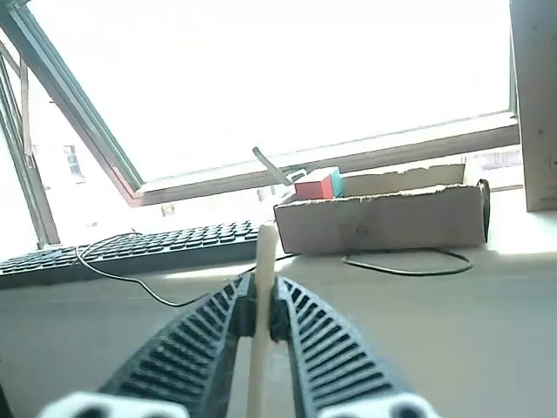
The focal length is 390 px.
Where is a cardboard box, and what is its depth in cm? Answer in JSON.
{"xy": [433, 206], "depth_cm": 30.6}
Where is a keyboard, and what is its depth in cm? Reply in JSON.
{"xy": [224, 243], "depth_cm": 39.9}
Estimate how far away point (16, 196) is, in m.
0.672
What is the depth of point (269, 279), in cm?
12.9
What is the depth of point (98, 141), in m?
0.818
